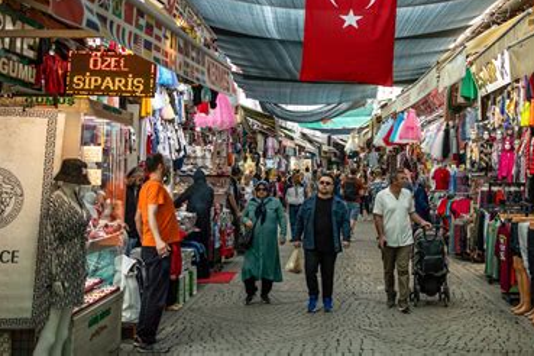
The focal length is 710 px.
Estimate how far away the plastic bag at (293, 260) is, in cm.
938.3
